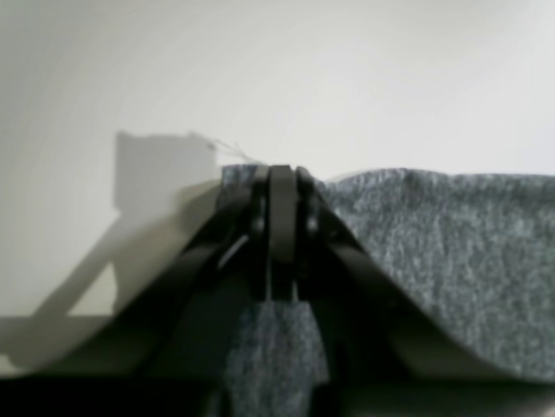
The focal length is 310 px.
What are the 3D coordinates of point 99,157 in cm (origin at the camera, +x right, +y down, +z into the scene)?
(-7.4, -2.1, 13.1)

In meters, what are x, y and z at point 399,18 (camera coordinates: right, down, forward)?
(0.059, -0.091, 0.151)

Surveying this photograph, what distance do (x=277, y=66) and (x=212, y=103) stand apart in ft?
0.112

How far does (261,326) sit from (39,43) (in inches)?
6.24

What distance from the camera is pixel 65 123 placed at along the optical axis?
0.134 metres

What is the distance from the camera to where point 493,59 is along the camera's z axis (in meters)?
0.147

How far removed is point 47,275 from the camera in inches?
4.73

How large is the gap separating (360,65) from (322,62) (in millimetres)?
18

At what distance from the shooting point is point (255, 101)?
0.139 meters

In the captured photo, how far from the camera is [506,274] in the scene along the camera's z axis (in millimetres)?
127

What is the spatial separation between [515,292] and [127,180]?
16.5 cm

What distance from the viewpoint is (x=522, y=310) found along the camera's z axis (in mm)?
124

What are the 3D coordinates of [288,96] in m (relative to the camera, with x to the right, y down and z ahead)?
(0.005, -0.050, 0.140)

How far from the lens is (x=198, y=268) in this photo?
0.071 metres

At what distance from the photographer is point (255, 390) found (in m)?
0.115

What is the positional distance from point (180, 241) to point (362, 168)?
0.080m

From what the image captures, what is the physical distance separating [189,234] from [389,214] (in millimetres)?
81

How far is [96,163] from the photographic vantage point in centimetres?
13.1
